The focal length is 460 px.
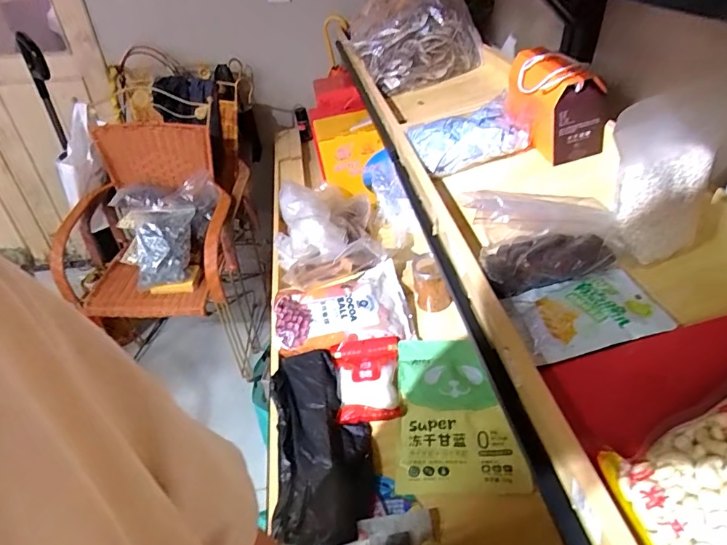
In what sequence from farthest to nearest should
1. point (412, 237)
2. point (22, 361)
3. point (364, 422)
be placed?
point (412, 237) > point (364, 422) > point (22, 361)

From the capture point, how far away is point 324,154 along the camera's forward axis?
1.39 m

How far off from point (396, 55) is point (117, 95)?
1.21 meters

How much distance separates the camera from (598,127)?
746 mm

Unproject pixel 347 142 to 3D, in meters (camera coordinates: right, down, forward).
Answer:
(-0.045, -0.385, 1.365)

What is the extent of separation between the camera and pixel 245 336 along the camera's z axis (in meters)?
1.83

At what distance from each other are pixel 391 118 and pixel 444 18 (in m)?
0.37

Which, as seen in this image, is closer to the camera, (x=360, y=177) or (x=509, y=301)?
(x=509, y=301)

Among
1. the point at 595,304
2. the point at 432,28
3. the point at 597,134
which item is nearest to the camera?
the point at 595,304

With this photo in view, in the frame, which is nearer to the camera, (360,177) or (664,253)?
(664,253)

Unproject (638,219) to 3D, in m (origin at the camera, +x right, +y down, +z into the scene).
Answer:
(0.311, -0.060, 0.516)

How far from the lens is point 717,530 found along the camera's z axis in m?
0.29

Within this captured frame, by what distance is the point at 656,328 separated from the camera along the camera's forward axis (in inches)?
18.69

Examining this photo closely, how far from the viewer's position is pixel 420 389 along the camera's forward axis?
3.060 ft

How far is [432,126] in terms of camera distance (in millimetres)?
849

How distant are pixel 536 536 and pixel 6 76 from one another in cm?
243.6

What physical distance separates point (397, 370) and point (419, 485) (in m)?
0.25

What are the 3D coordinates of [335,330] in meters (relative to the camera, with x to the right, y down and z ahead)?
(-0.061, 0.128, 1.025)

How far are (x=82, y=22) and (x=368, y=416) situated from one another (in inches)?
76.04

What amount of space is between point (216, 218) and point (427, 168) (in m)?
0.97

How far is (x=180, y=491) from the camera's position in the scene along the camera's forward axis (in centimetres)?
30.4

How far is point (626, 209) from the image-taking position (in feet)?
1.69

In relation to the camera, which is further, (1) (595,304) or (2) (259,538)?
(1) (595,304)
